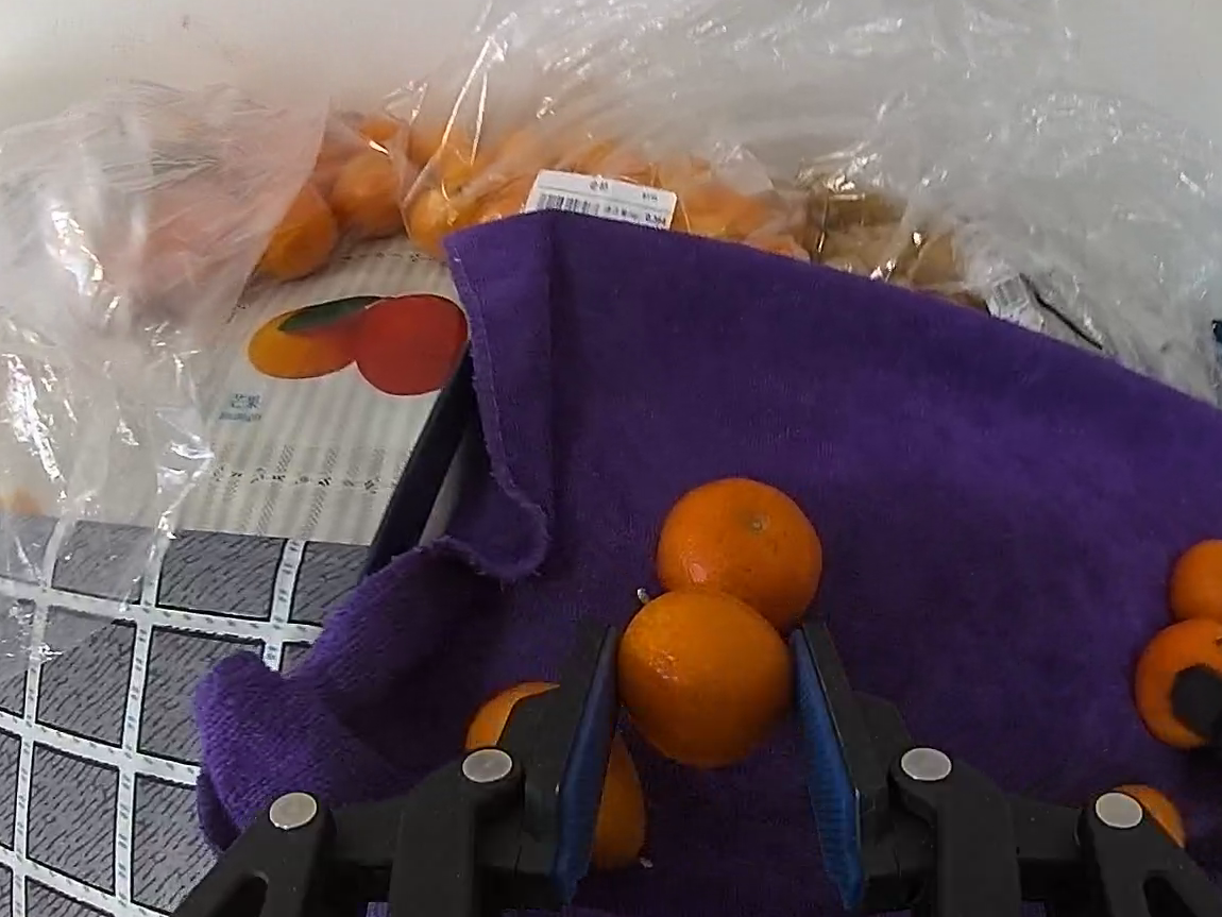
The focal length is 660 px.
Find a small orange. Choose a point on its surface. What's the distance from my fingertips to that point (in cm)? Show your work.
Where the fingertips would meet: at (702, 645), depth ≈ 13.1 cm
Small orange: at (703, 679), depth ≈ 10.2 cm
Ahead = object depth − fingertip depth = 10.2 − 13.1 = -2.9 cm
Right of the fingertips ≈ 0.0 cm
Down from the fingertips ≈ -0.2 cm
Total distance = √(ahead² + right² + down²) = √((-2.9)² + 0.0² + (-0.2)²) = 2.9 cm
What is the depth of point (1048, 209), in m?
0.27
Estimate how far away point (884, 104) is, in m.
0.26
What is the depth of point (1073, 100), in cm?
24.4
